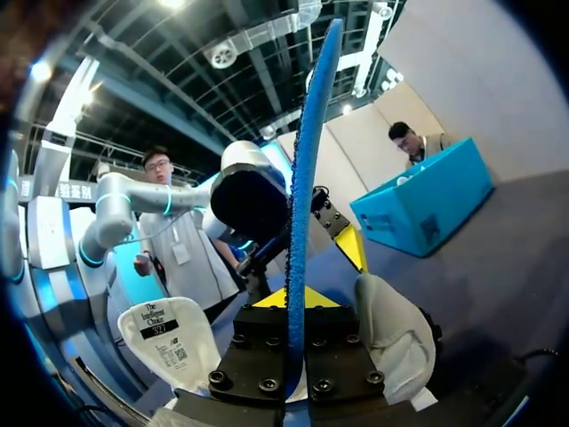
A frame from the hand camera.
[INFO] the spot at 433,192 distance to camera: 276mm
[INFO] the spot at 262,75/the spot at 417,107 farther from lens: The spot at 262,75
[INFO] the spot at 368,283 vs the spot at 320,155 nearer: The spot at 368,283
